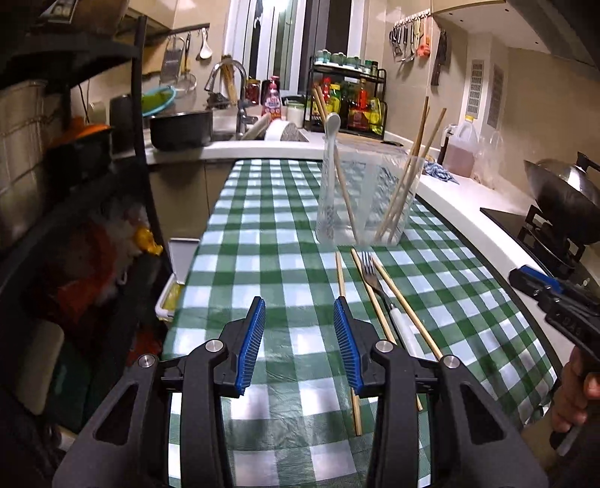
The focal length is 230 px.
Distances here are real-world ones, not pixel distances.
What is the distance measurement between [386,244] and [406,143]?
754mm

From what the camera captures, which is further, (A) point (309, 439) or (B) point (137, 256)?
(B) point (137, 256)

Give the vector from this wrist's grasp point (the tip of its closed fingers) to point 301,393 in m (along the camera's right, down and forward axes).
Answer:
(0.001, 0.089, 0.032)

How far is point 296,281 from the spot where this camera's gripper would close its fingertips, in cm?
14.3

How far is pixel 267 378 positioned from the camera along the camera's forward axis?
0.563 feet

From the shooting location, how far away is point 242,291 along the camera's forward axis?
0.826ft

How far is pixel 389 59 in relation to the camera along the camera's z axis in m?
0.857

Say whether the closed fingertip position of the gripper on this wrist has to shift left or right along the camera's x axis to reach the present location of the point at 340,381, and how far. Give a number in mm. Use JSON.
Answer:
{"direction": "right", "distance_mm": 35}

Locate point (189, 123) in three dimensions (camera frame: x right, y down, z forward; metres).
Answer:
(-0.314, -0.343, 0.536)

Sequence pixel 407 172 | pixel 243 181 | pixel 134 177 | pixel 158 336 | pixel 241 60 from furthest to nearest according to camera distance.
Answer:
1. pixel 241 60
2. pixel 158 336
3. pixel 134 177
4. pixel 243 181
5. pixel 407 172

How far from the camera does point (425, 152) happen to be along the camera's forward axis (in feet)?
0.902

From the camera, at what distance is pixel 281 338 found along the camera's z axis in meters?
0.207

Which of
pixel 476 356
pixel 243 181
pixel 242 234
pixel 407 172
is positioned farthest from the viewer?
pixel 243 181

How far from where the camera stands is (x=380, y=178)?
0.953ft

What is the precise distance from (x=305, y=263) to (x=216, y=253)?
12.2 centimetres

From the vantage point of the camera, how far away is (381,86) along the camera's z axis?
0.979 metres

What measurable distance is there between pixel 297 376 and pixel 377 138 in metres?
1.111

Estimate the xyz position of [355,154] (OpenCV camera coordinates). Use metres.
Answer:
(0.068, -0.112, 0.267)

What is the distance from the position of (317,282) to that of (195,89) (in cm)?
123.3

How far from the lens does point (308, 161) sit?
71.1 centimetres

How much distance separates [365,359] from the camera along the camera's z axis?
72 millimetres

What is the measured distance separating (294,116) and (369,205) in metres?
0.950

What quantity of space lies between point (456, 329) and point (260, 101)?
4.125ft

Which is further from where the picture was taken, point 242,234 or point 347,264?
point 242,234

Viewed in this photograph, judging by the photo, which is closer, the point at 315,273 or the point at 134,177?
the point at 315,273

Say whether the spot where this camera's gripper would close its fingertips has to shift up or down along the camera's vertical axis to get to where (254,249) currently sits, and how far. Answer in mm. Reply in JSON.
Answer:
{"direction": "up", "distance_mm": 27}

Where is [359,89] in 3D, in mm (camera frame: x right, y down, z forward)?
(297, -785, 956)
